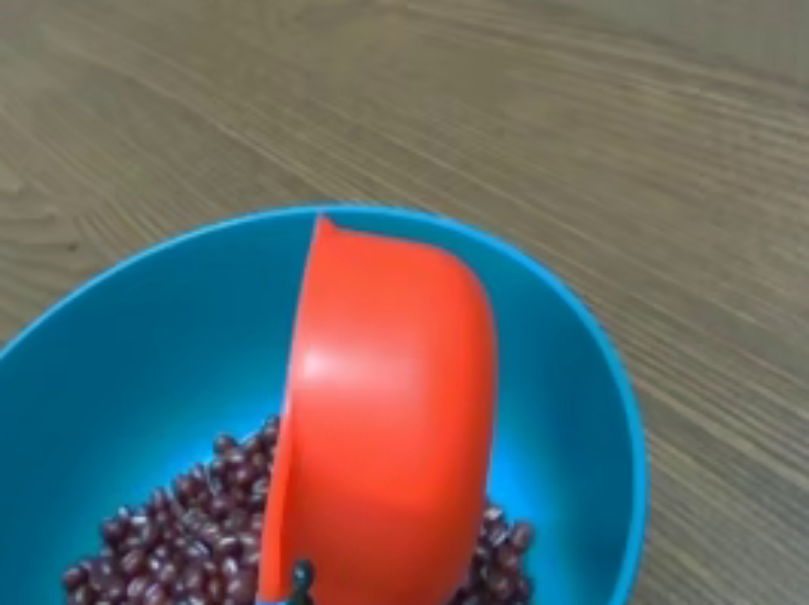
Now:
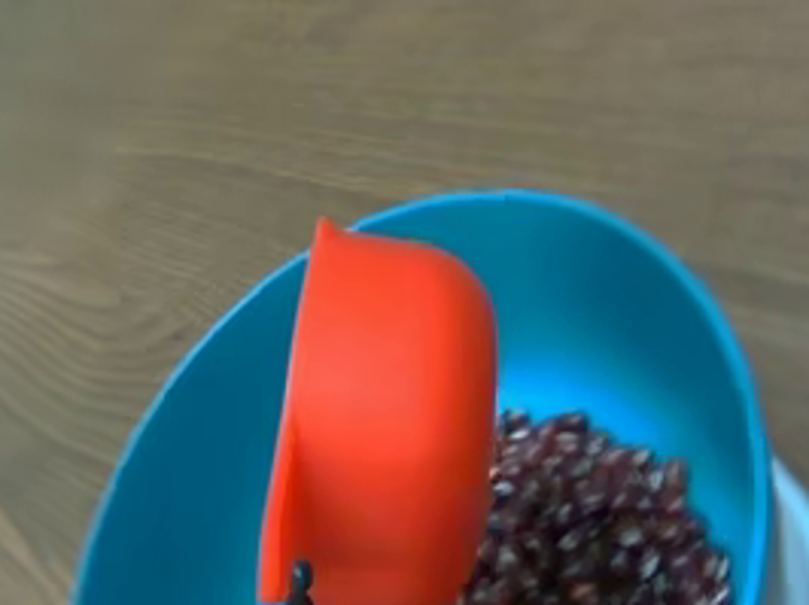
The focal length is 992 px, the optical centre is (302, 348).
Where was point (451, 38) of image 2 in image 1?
[430, 70]
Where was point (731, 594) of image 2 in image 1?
out of view
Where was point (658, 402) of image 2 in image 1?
[528, 466]
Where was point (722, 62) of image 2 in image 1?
[663, 190]
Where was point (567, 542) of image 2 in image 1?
hidden
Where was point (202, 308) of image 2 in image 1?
[104, 227]
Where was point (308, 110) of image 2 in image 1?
[272, 82]
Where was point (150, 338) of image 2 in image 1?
[41, 236]
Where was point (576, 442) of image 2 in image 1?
hidden
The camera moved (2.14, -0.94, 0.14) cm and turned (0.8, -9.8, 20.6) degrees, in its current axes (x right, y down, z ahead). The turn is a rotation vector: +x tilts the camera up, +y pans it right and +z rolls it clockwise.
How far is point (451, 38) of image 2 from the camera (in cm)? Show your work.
Match in image 1: (430, 70)
Lens distortion: small
With the camera's turn undone = (430, 70) rotated by (-0.8, 9.8, -20.6) degrees = (495, 18)
Parallax in x = 495 - 451 = 44 px
Pixels from centre = 495 - 302 = 193 px
Depth = (focal length * move right - pixels from centre * move ahead) / parallax = (992 * 2.14 - 193 * 0.14) / 44 = (2122.88 - 27.02) / 44 = 2095.86 / 44 = 47.6 cm
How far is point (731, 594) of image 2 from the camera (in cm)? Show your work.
Match in image 1: out of view, so can't triangulate
Depth by eye ≈ 21.0 cm
